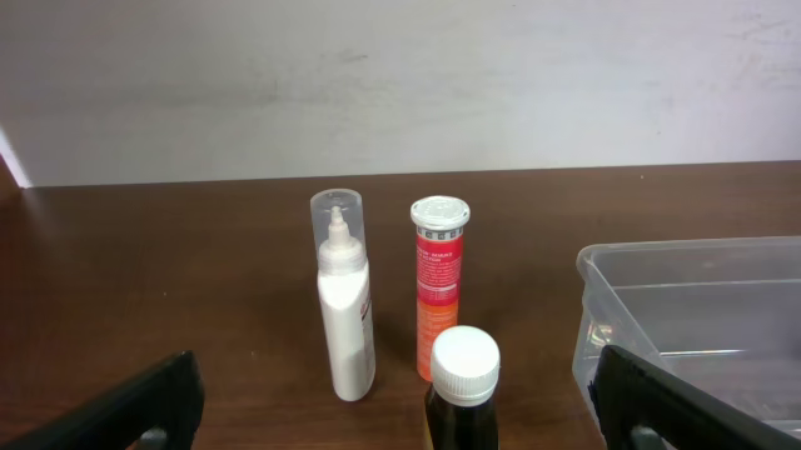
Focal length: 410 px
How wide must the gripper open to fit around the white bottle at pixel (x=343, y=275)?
29 millimetres

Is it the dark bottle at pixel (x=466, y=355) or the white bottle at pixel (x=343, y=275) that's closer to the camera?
The dark bottle

